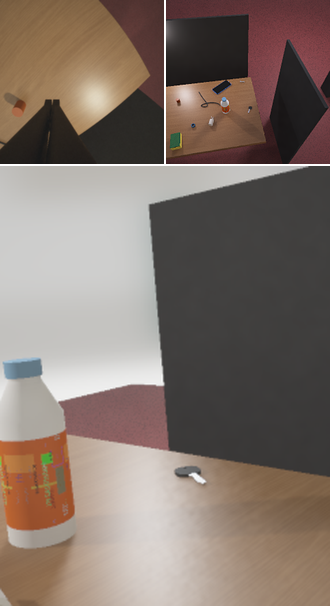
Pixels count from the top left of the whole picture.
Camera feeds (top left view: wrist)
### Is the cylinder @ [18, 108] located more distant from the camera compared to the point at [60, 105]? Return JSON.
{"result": false}

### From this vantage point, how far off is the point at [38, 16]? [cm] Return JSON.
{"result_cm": 19.9}

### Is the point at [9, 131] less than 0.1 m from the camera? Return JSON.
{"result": false}

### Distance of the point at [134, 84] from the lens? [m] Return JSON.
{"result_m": 0.289}

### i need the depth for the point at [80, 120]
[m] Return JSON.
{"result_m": 0.299}

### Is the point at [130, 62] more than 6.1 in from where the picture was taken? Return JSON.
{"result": true}

